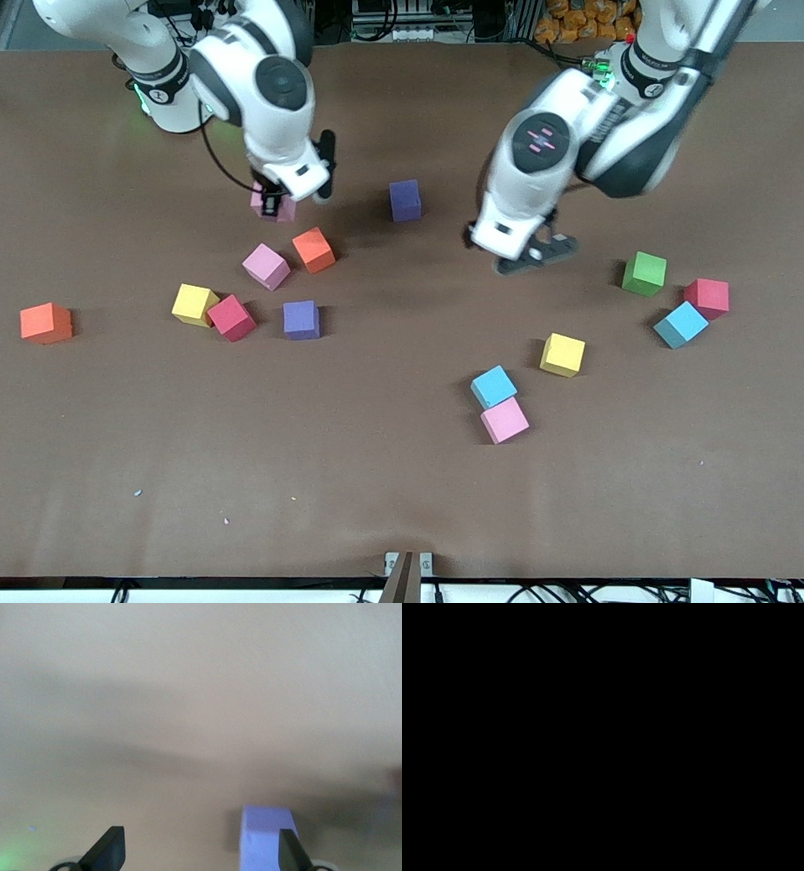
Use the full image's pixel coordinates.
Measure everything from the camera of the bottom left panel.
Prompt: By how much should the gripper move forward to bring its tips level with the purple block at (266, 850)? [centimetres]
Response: About 11.8 centimetres

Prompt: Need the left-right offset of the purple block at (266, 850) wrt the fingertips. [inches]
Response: 2.5 inches to the right

